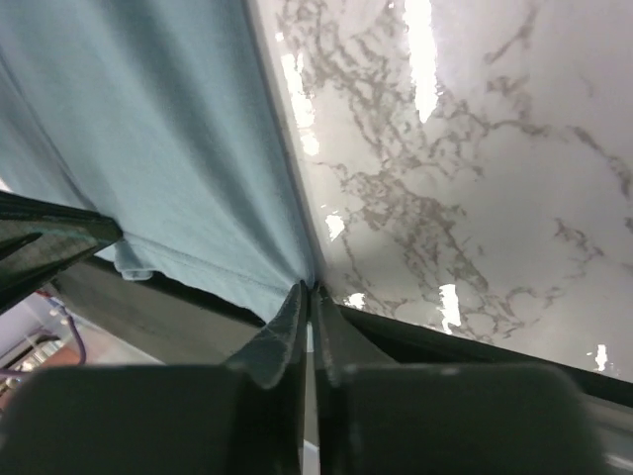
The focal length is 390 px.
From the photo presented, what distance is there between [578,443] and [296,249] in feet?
0.352

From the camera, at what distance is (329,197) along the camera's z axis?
11.7cm

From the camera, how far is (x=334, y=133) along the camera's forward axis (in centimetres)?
10.2

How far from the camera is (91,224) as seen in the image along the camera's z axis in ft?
0.653

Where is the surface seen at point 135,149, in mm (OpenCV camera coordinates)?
(-71, -35, 153)

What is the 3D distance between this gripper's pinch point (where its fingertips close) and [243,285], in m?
0.035

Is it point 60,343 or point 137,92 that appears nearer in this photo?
point 137,92

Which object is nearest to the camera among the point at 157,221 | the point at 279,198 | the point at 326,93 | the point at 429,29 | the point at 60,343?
the point at 429,29

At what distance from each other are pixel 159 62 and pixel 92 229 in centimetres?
11.9

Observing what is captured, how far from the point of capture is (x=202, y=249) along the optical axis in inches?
6.71

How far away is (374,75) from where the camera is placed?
0.282 ft

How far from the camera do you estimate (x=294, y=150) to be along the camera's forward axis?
0.372 ft

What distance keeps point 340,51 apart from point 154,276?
0.720 ft

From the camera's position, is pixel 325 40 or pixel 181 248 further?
pixel 181 248

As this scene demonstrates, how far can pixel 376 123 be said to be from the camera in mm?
93

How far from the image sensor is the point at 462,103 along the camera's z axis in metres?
0.079

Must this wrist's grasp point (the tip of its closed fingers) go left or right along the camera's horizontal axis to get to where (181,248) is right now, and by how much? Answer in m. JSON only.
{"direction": "left", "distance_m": 0.061}

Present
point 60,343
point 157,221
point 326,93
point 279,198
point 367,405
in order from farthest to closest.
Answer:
point 60,343 > point 157,221 > point 279,198 > point 326,93 > point 367,405

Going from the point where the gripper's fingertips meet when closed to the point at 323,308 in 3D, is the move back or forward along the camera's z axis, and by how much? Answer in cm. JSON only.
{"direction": "back", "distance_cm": 3.4}

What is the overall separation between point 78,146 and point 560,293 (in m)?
0.201

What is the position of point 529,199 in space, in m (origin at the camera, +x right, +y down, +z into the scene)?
(0.047, -0.009, 0.084)

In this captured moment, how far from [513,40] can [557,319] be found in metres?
0.070

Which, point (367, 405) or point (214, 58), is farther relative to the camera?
point (214, 58)

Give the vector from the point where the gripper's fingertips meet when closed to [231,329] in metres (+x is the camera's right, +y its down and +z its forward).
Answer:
(-0.046, 0.032, 0.076)

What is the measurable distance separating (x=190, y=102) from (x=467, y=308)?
10.5cm

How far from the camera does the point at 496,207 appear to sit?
90mm

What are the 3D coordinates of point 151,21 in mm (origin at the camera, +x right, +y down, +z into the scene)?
(-47, -62, 110)
